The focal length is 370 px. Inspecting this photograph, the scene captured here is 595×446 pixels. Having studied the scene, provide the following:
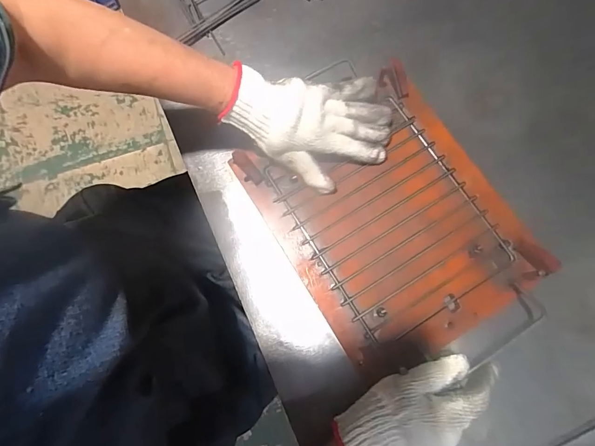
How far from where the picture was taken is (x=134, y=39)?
317 millimetres

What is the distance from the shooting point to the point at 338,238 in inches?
16.62

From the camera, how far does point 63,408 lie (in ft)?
0.70

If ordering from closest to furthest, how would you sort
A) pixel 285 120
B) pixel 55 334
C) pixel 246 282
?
pixel 55 334 → pixel 285 120 → pixel 246 282

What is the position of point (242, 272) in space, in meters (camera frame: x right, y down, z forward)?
(-0.064, 0.058, 0.430)

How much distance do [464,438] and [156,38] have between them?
1.621ft

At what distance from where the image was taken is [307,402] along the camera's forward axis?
15.50 inches

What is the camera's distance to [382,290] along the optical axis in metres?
0.41

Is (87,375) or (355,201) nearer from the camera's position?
(87,375)

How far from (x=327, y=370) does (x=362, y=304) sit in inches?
3.20

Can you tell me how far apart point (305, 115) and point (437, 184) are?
0.578 ft

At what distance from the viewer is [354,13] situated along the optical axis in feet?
1.65

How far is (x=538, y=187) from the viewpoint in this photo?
448 mm

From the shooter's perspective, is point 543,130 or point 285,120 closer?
point 285,120

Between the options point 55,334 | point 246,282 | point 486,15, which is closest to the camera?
point 55,334

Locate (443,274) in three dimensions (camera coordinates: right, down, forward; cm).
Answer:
(16.2, 5.7, 41.1)

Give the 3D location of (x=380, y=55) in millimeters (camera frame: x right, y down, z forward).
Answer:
(109, -222, 489)

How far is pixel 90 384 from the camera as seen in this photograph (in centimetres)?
23.1

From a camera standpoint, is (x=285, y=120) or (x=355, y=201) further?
(x=355, y=201)

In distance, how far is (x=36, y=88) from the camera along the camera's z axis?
124.0cm

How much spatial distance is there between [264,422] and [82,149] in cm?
101.2

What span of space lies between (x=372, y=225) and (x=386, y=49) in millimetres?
244
